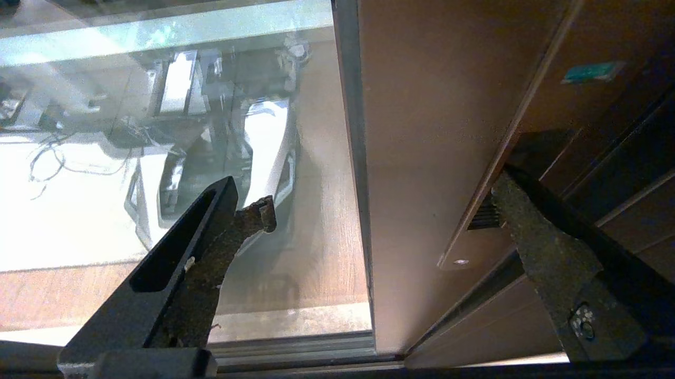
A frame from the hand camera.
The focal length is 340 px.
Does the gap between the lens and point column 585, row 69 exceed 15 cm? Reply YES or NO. NO
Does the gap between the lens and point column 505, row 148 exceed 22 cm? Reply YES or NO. NO
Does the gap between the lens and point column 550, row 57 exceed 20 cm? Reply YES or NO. NO
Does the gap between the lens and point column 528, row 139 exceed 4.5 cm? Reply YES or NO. YES
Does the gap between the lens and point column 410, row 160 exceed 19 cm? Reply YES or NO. NO
